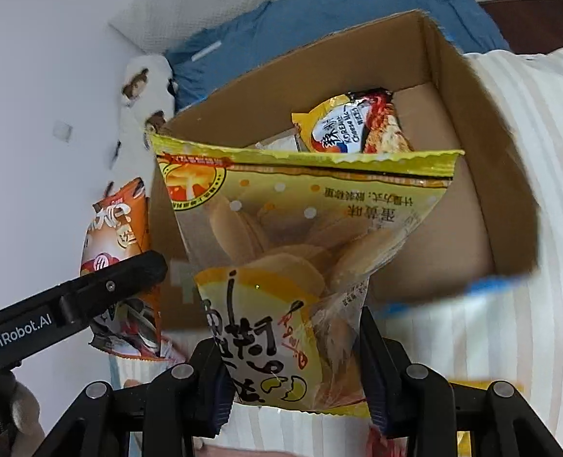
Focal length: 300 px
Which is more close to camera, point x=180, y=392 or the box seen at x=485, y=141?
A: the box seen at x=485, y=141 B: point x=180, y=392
B: point x=180, y=392
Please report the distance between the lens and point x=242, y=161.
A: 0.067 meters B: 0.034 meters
A: 0.067 meters
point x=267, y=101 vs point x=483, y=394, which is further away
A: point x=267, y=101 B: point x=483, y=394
A: point x=267, y=101
